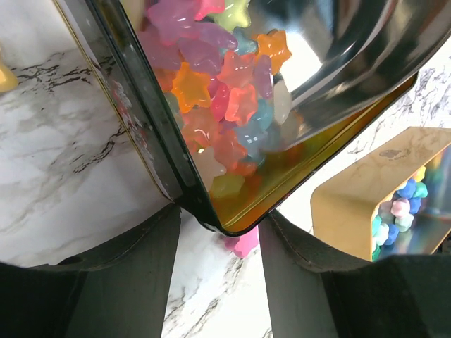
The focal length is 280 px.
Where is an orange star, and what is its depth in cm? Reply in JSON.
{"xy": [190, 84], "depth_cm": 11.8}
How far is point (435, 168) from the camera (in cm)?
32.5
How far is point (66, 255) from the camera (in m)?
0.12
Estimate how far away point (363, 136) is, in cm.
25.5
